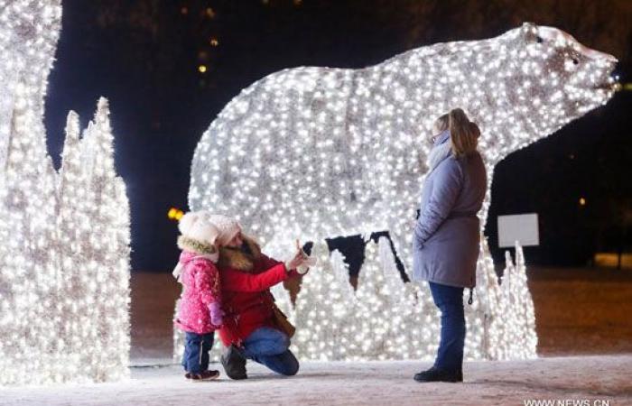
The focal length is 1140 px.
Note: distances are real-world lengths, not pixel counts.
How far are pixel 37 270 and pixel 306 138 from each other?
343cm

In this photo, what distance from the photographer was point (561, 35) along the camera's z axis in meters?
10.4

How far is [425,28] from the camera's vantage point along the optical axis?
1916 cm

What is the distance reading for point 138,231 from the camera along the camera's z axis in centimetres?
2553

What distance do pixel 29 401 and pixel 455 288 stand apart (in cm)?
249

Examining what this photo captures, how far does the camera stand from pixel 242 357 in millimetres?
7484

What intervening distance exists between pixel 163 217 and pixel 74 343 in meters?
18.1

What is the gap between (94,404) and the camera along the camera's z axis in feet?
18.7

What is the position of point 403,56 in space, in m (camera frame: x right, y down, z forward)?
(0.80, -1.35, 10.49)

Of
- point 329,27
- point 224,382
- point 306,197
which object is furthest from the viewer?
point 329,27

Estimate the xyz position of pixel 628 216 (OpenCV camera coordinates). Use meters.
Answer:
(8.46, 0.38, 30.92)

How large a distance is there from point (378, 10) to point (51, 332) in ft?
45.2

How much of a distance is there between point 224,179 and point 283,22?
41.1 feet

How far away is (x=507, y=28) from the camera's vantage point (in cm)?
1750

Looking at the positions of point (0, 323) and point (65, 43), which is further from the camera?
point (65, 43)

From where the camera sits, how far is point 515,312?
1073 cm

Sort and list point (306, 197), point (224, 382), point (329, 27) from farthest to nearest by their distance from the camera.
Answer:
point (329, 27), point (306, 197), point (224, 382)

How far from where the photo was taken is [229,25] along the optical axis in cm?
2261

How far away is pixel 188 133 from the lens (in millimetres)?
24734

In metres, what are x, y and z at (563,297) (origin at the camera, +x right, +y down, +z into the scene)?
(4.15, 1.58, 19.16)

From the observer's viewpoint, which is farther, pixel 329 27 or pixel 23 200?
pixel 329 27

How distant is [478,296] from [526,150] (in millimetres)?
15640
